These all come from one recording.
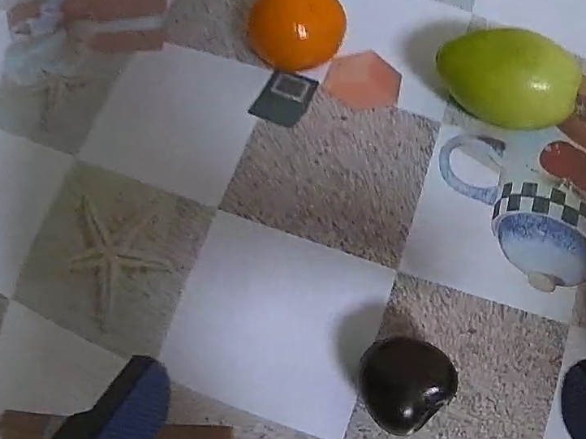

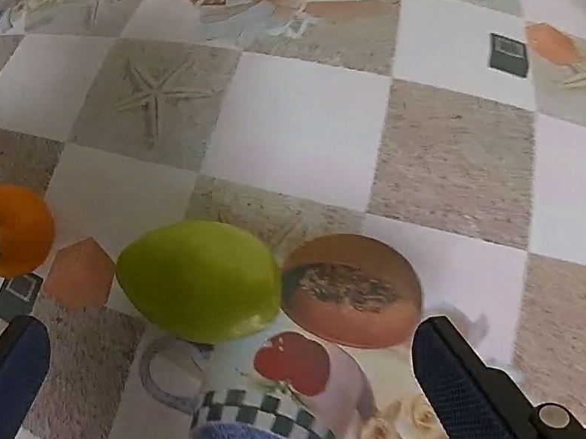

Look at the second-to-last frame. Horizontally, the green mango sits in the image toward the right.
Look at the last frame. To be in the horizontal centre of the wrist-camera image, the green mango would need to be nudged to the right.
